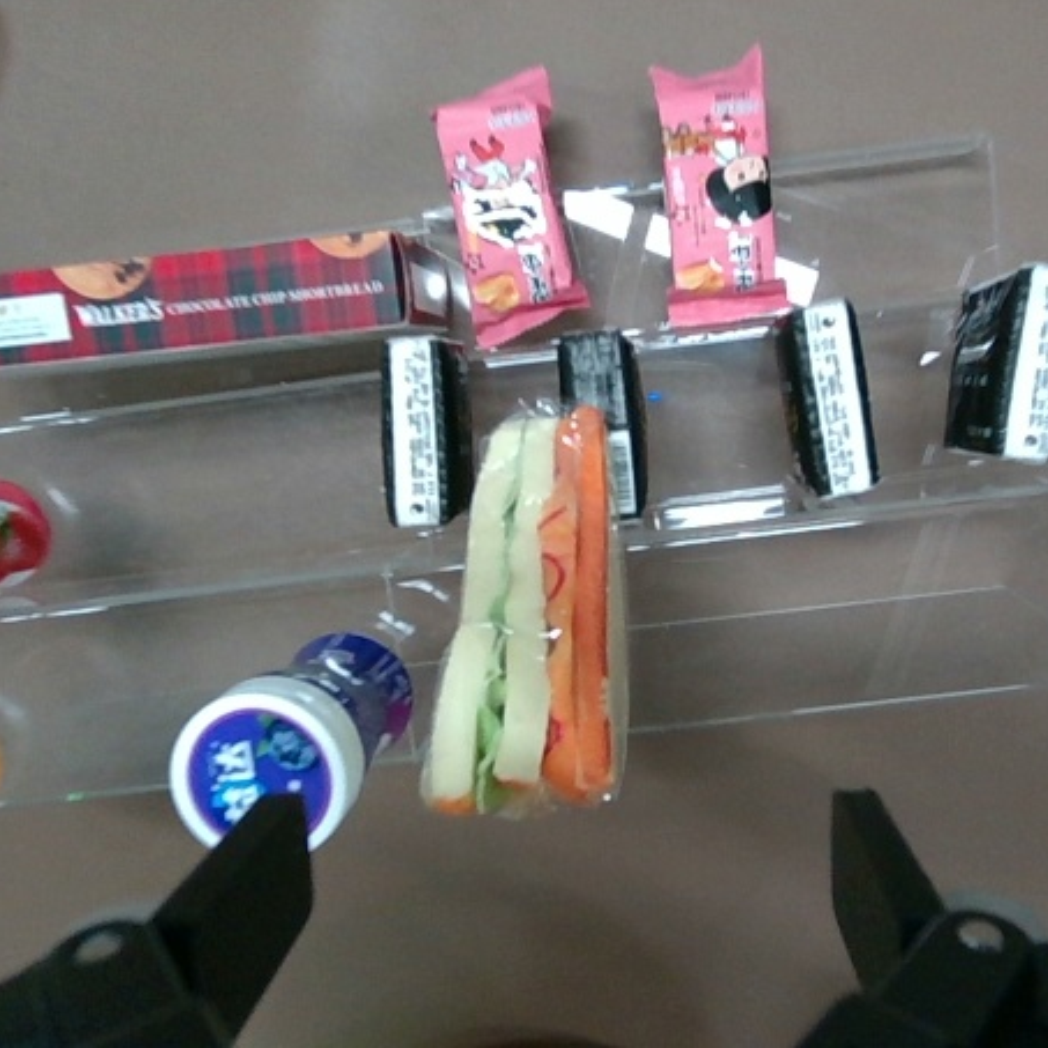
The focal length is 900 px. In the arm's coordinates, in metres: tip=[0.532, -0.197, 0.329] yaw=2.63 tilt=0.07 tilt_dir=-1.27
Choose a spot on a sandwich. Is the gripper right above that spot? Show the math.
Sandwich: pixel (535, 618)
Spot straight below the gripper: (628, 618)
Error right in the picture ≈ -0.028 m
Error up in the picture ≈ 0.005 m
Picture right, in the arm's axes = (cos(yaw), sin(yaw)) = (cos(2.63), sin(2.63)) = (-0.872, 0.490)
Picture up, in the arm's axes = (-sin(yaw), cos(yaw)) = (-0.490, -0.872)
Move = error right × picture right + error up × picture up = -0.028 × (-0.872, 0.490) + 0.005 × (-0.490, -0.872) = (0.022, -0.018) m
New position = tip + move = (0.532, -0.197) + (0.022, -0.018) = (0.554, -0.215) m
Distance to move = √(0.022² + (-0.018)²) = 0.028 m
Lined up (within 0.02 m)? 0.028 ≥ 0.02, so no
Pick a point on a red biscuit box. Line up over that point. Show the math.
Red biscuit box: pixel (139, 308)
Spot straight below the gripper: (628, 618)
Error right in the picture ≈ -0.213 m
Error up in the picture ≈ 0.118 m
Picture right, in the arm's axes = (cos(yaw), sin(yaw)) = (cos(2.63), sin(2.63)) = (-0.872, 0.490)
Picture up, in the arm's axes = (-sin(yaw), cos(yaw)) = (-0.490, -0.872)
Move = error right × picture right + error up × picture up = -0.213 × (-0.872, 0.490) + 0.118 × (-0.490, -0.872) = (0.128, -0.207) m
New position = tip + move = (0.532, -0.197) + (0.128, -0.207) = (0.660, -0.404) m
Distance to move = √(0.128² + (-0.207)²) = 0.243 m
Lined up before moving (within 0.02 m)? 0.243 ≥ 0.02, so no
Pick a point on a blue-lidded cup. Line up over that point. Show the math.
Blue-lidded cup: pixel (267, 753)
Spot straight below the gripper: (628, 618)
Error right in the picture ≈ -0.108 m
Error up in the picture ≈ -0.032 m
Picture right, in the arm's axes = (cos(yaw), sin(yaw)) = (cos(2.63), sin(2.63)) = (-0.872, 0.490)
Picture up, in the arm's axes = (-sin(yaw), cos(yaw)) = (-0.490, -0.872)
Move = error right × picture right + error up × picture up = -0.108 × (-0.872, 0.490) + (-0.032) × (-0.490, -0.872) = (0.110, -0.025) m
New position = tip + move = (0.532, -0.197) + (0.110, -0.025) = (0.642, -0.222) m
Distance to move = √(0.110² + (-0.025)²) = 0.113 m
Lined up before moving (within 0.02 m)? 0.113 ≥ 0.02, so no
